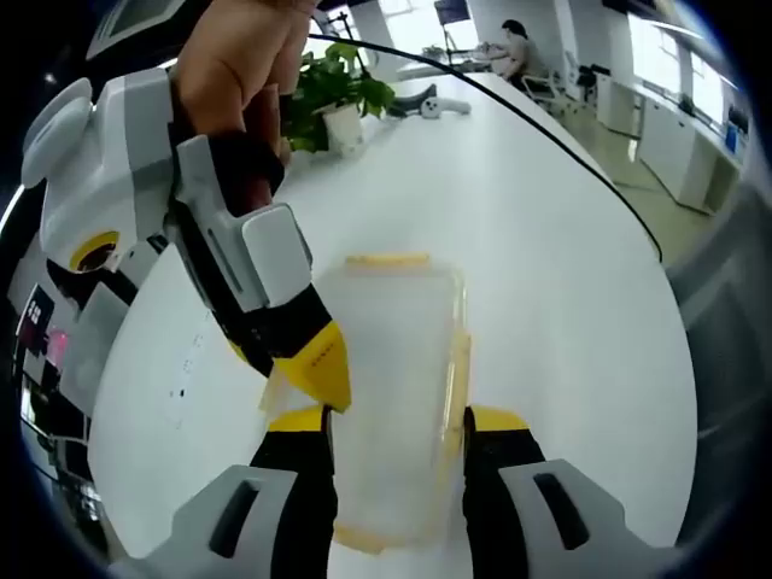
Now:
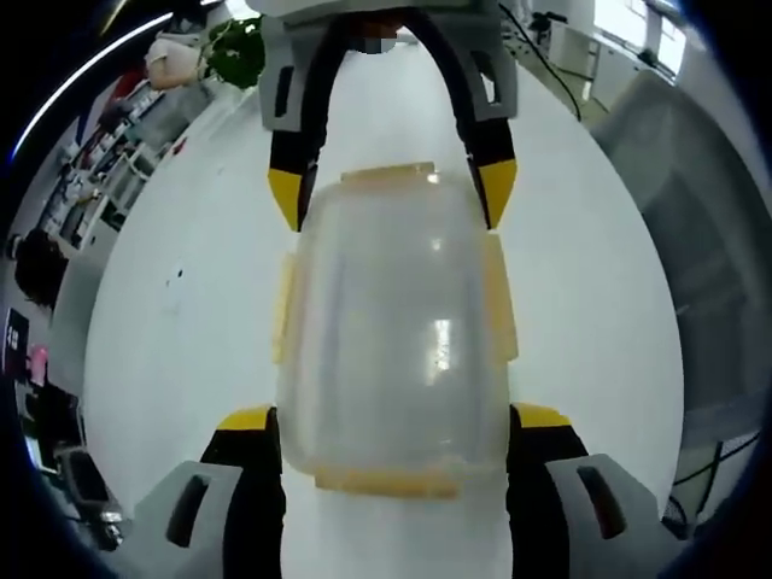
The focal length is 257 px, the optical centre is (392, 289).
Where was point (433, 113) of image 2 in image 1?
[478, 255]
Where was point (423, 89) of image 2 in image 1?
[471, 200]
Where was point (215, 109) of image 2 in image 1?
hidden
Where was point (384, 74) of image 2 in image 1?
[425, 163]
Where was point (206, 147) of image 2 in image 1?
hidden
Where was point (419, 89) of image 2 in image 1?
[465, 200]
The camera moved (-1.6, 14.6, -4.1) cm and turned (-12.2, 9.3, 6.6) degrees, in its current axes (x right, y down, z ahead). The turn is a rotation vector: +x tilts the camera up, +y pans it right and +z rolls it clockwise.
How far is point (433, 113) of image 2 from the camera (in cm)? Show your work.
In image 1: (478, 255)
Lens distortion: too large to triangulate
Depth ≈ 29.1 cm
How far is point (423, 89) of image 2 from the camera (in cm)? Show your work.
In image 1: (471, 200)
Lens distortion: too large to triangulate
Depth ≈ 33.1 cm
